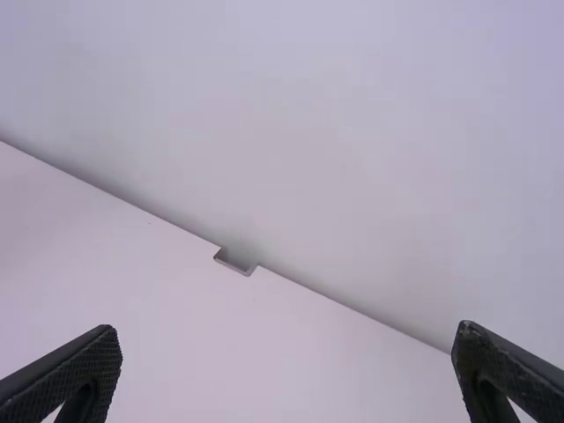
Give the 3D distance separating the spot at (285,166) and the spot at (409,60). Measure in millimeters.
Approximately 193 millimeters.
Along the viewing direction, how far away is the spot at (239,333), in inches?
Approximately 17.2 inches.
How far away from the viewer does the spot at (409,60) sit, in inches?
Approximately 13.8 inches.
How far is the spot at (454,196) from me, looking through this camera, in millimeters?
Approximately 396 millimeters.
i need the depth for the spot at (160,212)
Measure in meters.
Approximately 0.603 meters.
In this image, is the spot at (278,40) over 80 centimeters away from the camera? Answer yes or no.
No.
